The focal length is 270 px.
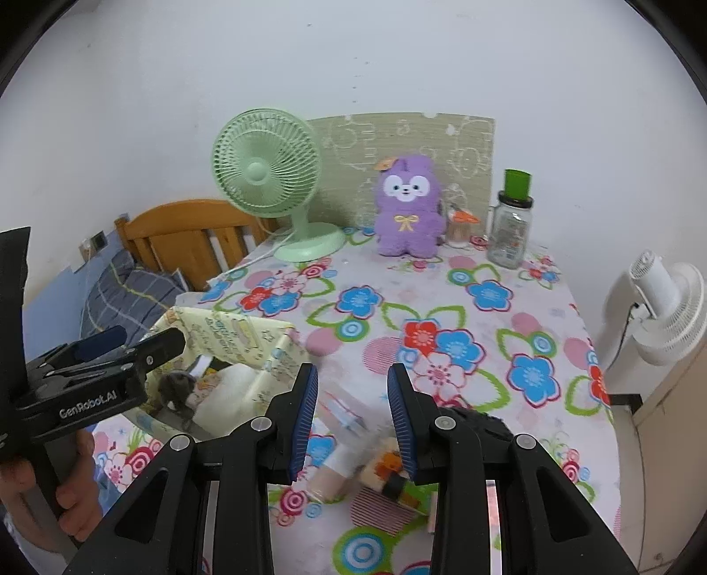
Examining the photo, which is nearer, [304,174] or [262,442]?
[262,442]

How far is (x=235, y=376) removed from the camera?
10.67 inches

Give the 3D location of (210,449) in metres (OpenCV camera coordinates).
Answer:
(-0.044, 0.045, 0.068)

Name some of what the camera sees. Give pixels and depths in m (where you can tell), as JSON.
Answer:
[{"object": "small orange-topped toy", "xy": [389, 473], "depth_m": 0.206}, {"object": "pale tube", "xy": [329, 480], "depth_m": 0.214}, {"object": "clear packet", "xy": [345, 411]}]

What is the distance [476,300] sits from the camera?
0.410m

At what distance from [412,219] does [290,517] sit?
503 mm

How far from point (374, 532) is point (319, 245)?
20.60 inches

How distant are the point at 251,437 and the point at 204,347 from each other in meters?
0.320

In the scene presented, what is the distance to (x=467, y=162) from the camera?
49.9 centimetres

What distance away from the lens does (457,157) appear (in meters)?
0.501

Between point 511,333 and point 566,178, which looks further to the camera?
point 566,178

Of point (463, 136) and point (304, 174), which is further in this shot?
point (463, 136)

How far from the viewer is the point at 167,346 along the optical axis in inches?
5.54

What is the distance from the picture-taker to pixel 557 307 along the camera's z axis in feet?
1.215

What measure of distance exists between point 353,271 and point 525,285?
12.91 inches

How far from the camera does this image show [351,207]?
65.4cm

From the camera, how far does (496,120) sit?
41.5 cm

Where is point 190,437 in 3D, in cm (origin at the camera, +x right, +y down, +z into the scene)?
(-5.0, 4.2, 6.7)
